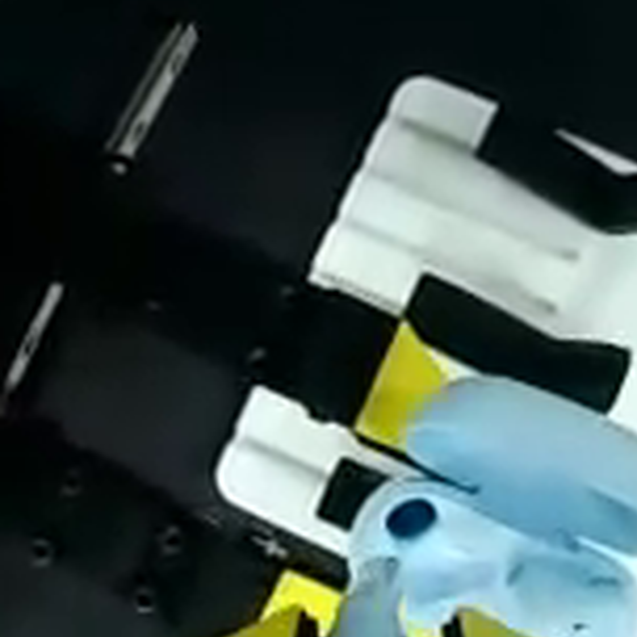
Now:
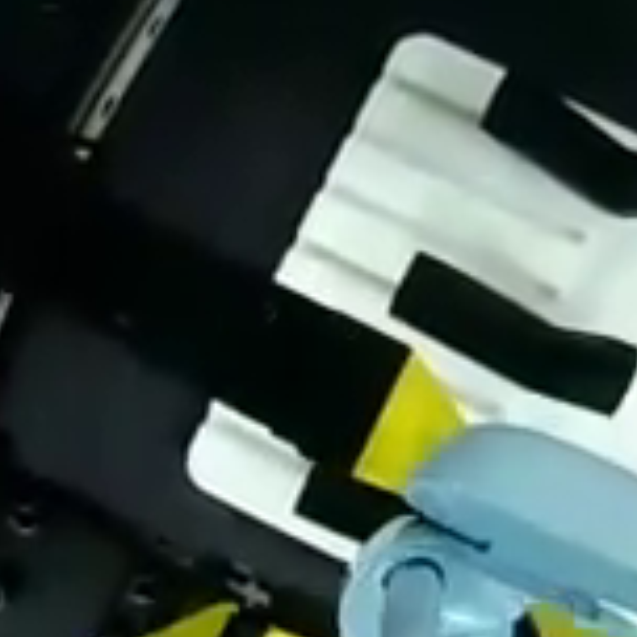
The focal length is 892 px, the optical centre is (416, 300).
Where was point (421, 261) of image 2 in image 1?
[426, 282]
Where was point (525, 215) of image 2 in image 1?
[522, 237]
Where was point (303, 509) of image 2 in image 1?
[325, 511]
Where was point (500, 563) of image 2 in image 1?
[490, 504]
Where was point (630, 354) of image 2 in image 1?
[621, 356]
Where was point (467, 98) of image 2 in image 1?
[463, 132]
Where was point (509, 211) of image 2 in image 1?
[506, 234]
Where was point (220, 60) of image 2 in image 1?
[237, 107]
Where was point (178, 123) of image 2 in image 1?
[200, 165]
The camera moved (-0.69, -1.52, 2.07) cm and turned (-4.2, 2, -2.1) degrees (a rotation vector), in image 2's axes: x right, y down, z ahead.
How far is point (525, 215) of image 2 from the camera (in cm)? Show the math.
Match in image 1: (522, 237)
Lens distortion: small
Without the rotation = (522, 237) rotated by (4.2, -2, 2.1) degrees = (495, 175)
Parallax in y = 175 − 215 = -40 px
Pixels from centre = 175 − 300 = -125 px
Depth = (focal length × move down − pixels from centre × move ahead) ÷ parallax = (892 × (-1.52) − (-125) × 2.07) ÷ (-40) = (-1355.84 − (-258.75)) ÷ (-40) = -1097.09 ÷ (-40) = 27.4 cm
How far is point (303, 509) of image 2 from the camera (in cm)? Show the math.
Match in image 1: (325, 511)
Lens distortion: small
Without the rotation = (325, 511) rotated by (4.2, -2, 2.1) degrees = (289, 440)
Parallax in y = 440 − 509 = -69 px
Pixels from centre = 440 − 300 = 140 px
Depth = (focal length × move down − pixels from centre × move ahead) ÷ parallax = (892 × (-1.52) − 140 × 2.07) ÷ (-69) = (-1355.84 − 289.8) ÷ (-69) = -1645.64 ÷ (-69) = 23.8 cm
